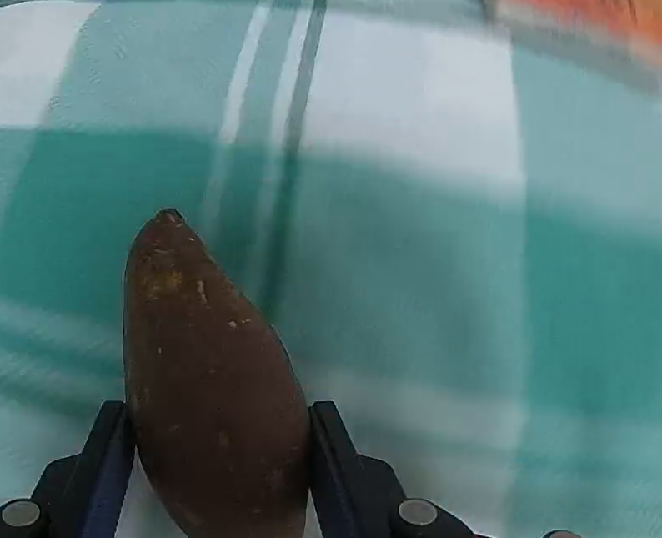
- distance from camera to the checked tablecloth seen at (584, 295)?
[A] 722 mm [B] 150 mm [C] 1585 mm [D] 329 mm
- [B] 150 mm
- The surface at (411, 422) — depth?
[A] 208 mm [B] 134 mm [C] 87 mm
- [B] 134 mm
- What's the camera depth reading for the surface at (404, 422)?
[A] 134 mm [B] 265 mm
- [A] 134 mm
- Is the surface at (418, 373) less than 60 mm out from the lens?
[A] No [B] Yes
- [A] No
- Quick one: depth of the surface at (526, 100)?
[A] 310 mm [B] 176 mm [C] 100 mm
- [B] 176 mm
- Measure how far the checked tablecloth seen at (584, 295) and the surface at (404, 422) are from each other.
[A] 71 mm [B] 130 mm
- [A] 71 mm
